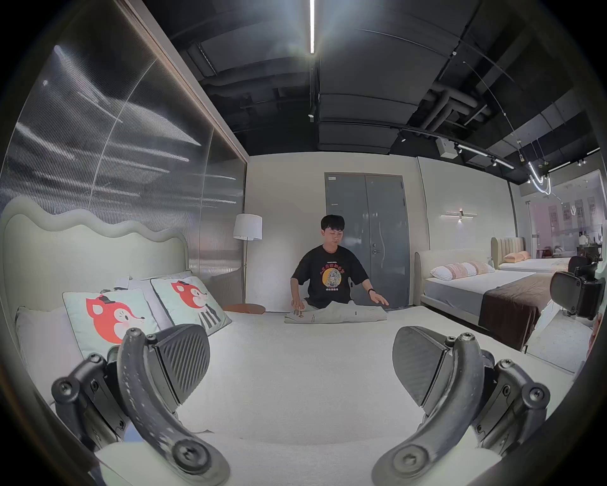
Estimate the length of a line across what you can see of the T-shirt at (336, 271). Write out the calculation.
Physical size ≈ 50.1 cm
Edges: (307, 289), (357, 259)
Apparent size = sqrt((357 - 307)^2 + (289 - 259)^2) = 58 px
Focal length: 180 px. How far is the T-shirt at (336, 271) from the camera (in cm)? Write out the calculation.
Depth = focal length * physical size / apparent size = 180 * 50.1 / 58 = 155.5 cm
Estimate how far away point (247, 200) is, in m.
2.956
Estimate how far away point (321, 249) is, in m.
1.544
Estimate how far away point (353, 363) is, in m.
0.608
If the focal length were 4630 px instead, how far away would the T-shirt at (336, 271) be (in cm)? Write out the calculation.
Depth = focal length * physical size / apparent size = 4630 * 50.1 / 58 = 3999.4 cm
